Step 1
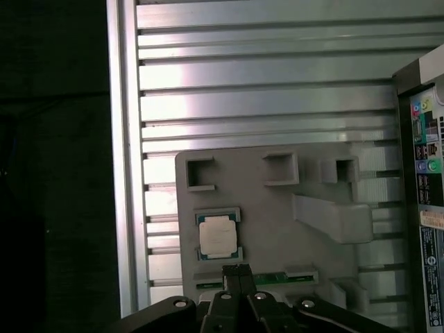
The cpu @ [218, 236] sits 32 cm from the camera.
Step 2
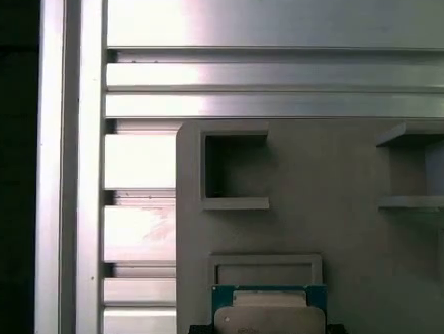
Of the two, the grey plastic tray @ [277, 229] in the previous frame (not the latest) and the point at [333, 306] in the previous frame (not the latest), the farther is the grey plastic tray @ [277, 229] in the previous frame (not the latest).
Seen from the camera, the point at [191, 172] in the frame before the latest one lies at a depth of 32 cm.
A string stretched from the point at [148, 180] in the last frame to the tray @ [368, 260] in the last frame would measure 13 cm.
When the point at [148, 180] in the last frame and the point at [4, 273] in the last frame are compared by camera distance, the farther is the point at [4, 273] in the last frame.
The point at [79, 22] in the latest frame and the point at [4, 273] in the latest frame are 103 cm apart.
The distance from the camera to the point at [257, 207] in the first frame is 34 cm.
